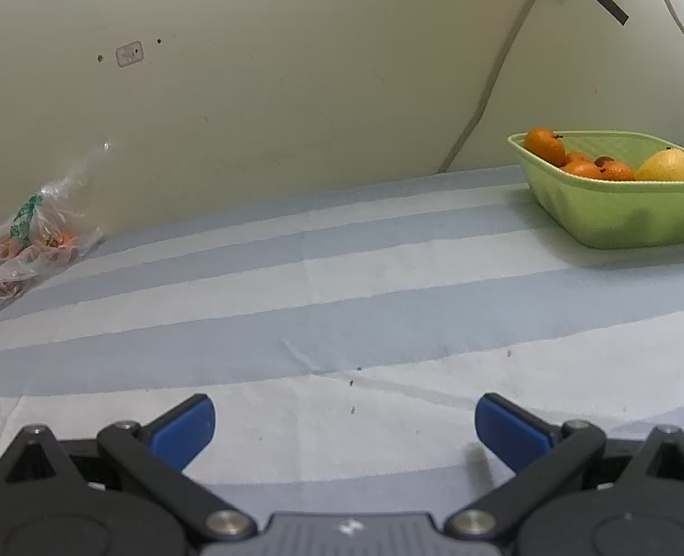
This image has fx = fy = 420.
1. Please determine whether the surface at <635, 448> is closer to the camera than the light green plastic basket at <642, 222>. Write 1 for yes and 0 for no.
1
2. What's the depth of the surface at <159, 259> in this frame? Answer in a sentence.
The surface at <159, 259> sits 382 millimeters from the camera.
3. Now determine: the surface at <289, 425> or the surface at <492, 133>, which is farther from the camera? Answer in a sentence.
Given the surface at <289, 425> and the surface at <492, 133>, the farther one from the lens is the surface at <492, 133>.
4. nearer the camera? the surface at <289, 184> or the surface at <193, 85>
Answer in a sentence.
The surface at <289, 184> and the surface at <193, 85> differ in depth, and the closer of them is the surface at <193, 85>.
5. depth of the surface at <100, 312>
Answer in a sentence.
From the lens, the surface at <100, 312> is about 305 millimeters away.
